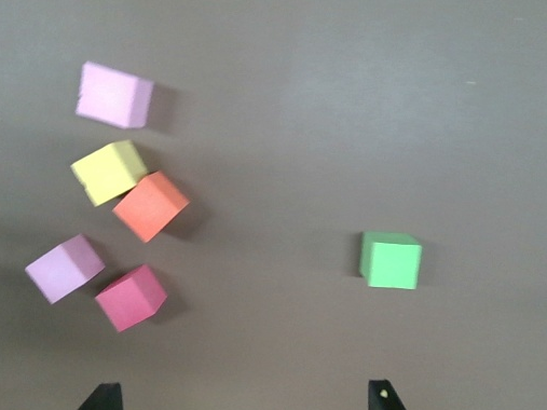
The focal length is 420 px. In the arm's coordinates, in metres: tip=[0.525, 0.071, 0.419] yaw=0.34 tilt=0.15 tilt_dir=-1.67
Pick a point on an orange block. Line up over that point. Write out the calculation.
Orange block: pixel (155, 201)
Where the gripper would land: (282, 201)
Error right in the picture ≈ -0.156 m
Error up in the picture ≈ 0.012 m
Picture right, in the arm's axes = (cos(yaw), sin(yaw)) = (cos(0.34), sin(0.34)) = (0.943, 0.333)
Picture up, in the arm's axes = (-sin(yaw), cos(yaw)) = (-0.333, 0.943)
Move = error right × picture right + error up × picture up = -0.156 × (0.943, 0.333) + 0.012 × (-0.333, 0.943) = (-0.151, -0.041) m
Target = tip + move = (0.525, 0.071) + (-0.151, -0.041) = (0.374, 0.030) m
Distance to move = √((-0.151)² + (-0.041)²) = 0.156 m
Lined up before moving (within 0.02 m)? 0.156 ≥ 0.02, so no
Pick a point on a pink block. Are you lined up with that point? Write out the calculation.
Pink block: pixel (136, 295)
Where the gripper would land: (282, 201)
Error right in the picture ≈ -0.193 m
Error up in the picture ≈ -0.114 m
Picture right, in the arm's axes = (cos(yaw), sin(yaw)) = (cos(0.34), sin(0.34)) = (0.943, 0.333)
Picture up, in the arm's axes = (-sin(yaw), cos(yaw)) = (-0.333, 0.943)
Move = error right × picture right + error up × picture up = -0.193 × (0.943, 0.333) + (-0.114) × (-0.333, 0.943) = (-0.144, -0.172) m
Target = tip + move = (0.525, 0.071) + (-0.144, -0.172) = (0.381, -0.101) m
Distance to move = √((-0.144)² + (-0.172)²) = 0.224 m
Lined up (within 0.02 m)? 0.224 ≥ 0.02, so no
